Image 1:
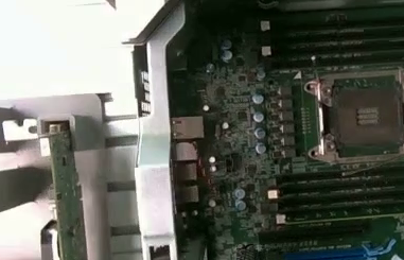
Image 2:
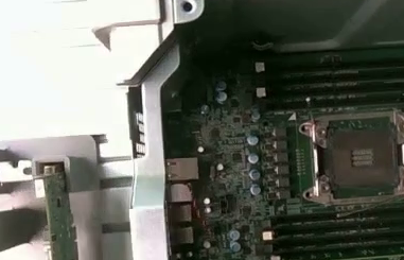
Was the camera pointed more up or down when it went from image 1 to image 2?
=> up
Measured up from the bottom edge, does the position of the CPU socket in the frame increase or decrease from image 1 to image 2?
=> decrease
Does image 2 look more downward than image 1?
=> no
